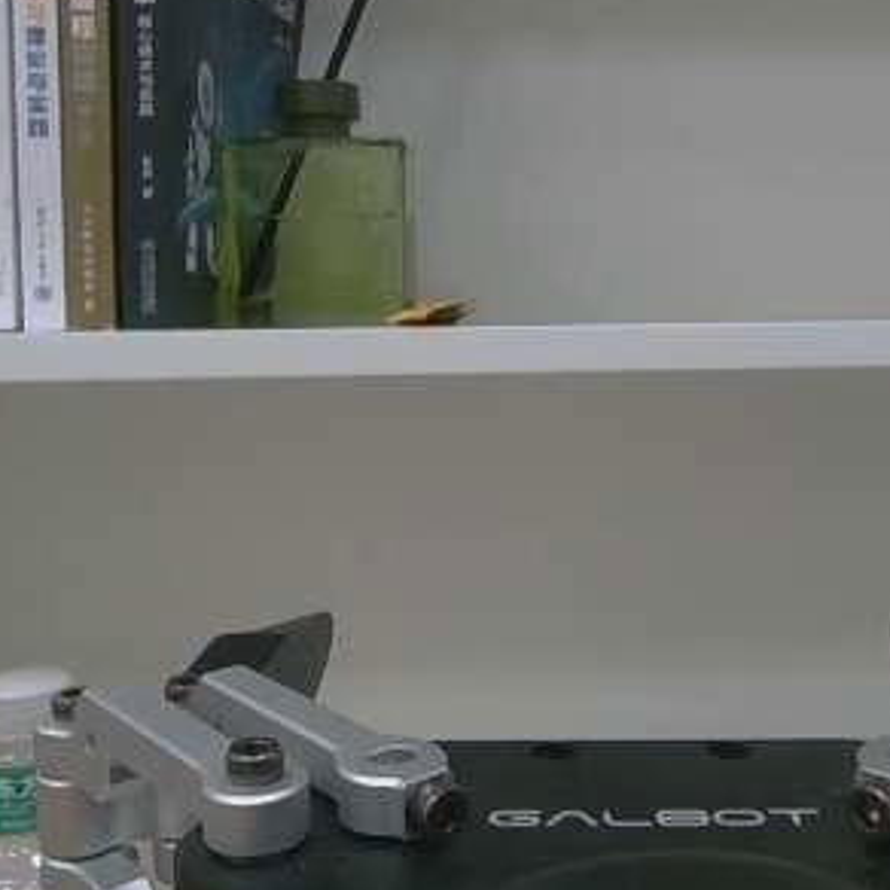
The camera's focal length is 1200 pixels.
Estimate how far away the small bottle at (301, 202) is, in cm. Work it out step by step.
Physical size ≈ 8.3 cm
Opposite edges: (227, 202), (403, 202)
Size in pixels = 403 − 227 = 176 px
Depth = focal length × physical size / size in pixels = 1200 × 8.3 / 176 = 56.6 cm
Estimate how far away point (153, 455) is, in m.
0.68
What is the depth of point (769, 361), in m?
0.47
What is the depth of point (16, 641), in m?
0.68
